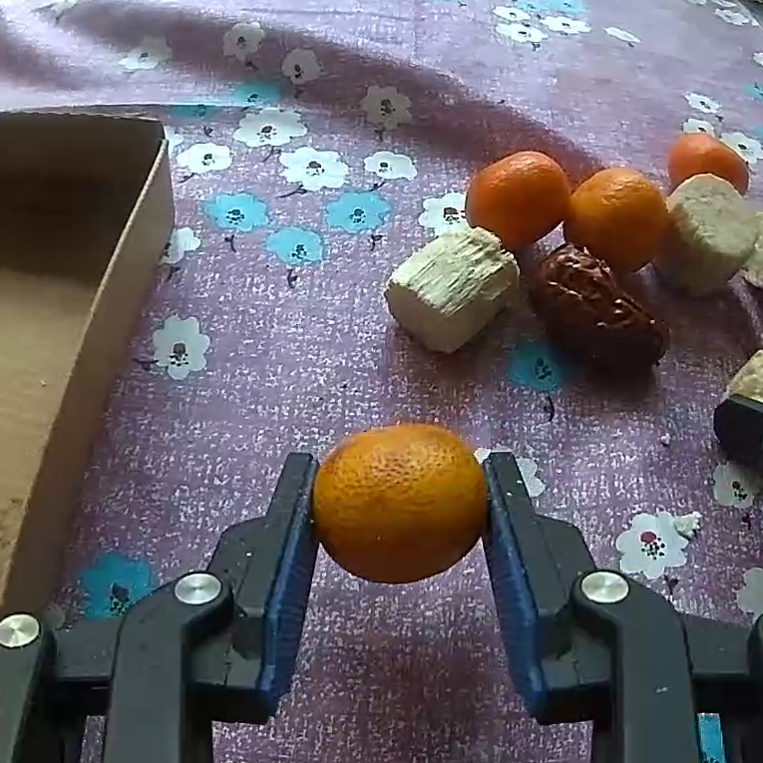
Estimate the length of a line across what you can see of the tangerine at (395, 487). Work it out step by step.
True span ~ 2.9 cm
Opposite edges: (385, 426), (413, 583)
Apparent span = sqrt((413 - 385)**2 + (583 - 426)**2) = 159 px
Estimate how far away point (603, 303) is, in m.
0.165
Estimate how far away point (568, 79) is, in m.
0.276
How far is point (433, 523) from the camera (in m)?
0.101
